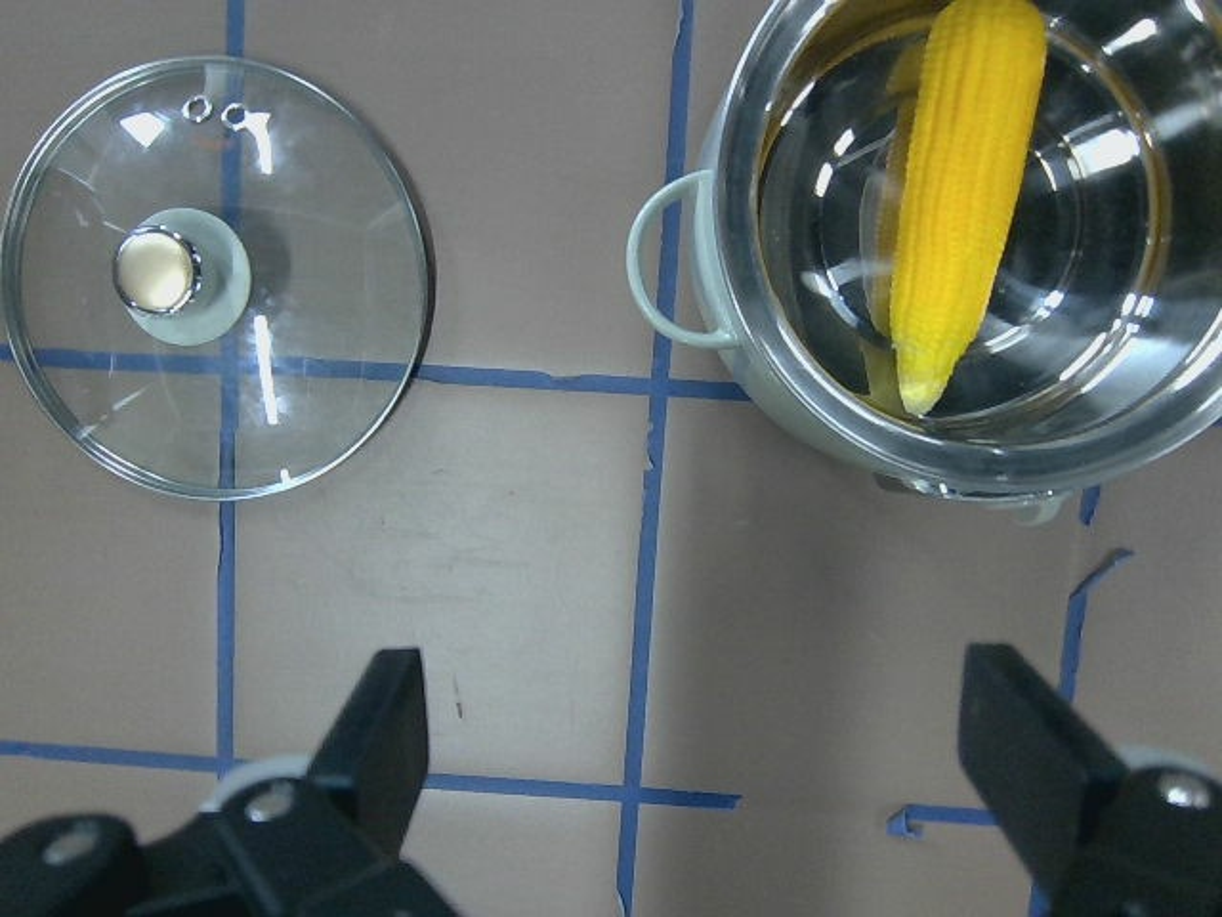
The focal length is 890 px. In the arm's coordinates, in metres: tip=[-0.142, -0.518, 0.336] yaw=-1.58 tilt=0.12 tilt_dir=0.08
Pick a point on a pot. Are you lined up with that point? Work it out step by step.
Pot: at (1089, 373)
Going straight down, the gripper lands at: (669, 475)
Gap right in the image ≈ 0.192 m
Gap up in the image ≈ 0.052 m
Image right, in the arm's axes = (cos(yaw), sin(yaw)) = (cos(-1.58), sin(-1.58)) = (-0.009, -1.000)
Image up, in the arm's axes = (-sin(yaw), cos(yaw)) = (1.000, -0.009)
Move = gap right × image right + gap up × image up = 0.192 × (-0.009, -1.000) + 0.052 × (1.000, -0.009) = (0.050, -0.192) m
Target = tip + move = (-0.142, -0.518) + (0.050, -0.192) = (-0.092, -0.710) m
Length of the move = √(0.050² + (-0.192)²) = 0.198 m
Lined up (within 0.02 m)? 0.198 ≥ 0.02, so no
